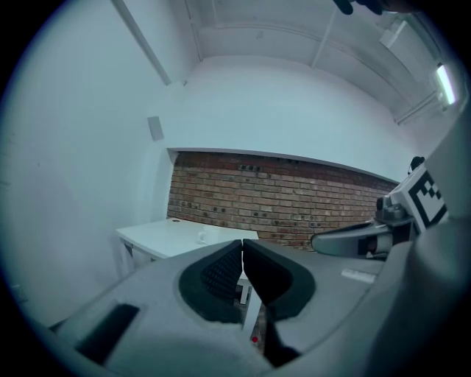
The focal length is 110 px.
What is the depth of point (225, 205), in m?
0.960
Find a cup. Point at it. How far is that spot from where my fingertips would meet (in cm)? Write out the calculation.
Where the fingertips would meet: at (244, 239), depth ≈ 11.0 cm
Cup: at (210, 235), depth ≈ 54.6 cm
Ahead = object depth − fingertip depth = 54.6 − 11.0 = 43.6 cm
Right of the fingertips ≈ -14.8 cm
Down from the fingertips ≈ 19.3 cm
Total distance = √(ahead² + right² + down²) = √(43.6² + (-14.8)² + 19.3²) = 49.9 cm
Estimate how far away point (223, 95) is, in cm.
92.1
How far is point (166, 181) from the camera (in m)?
0.965
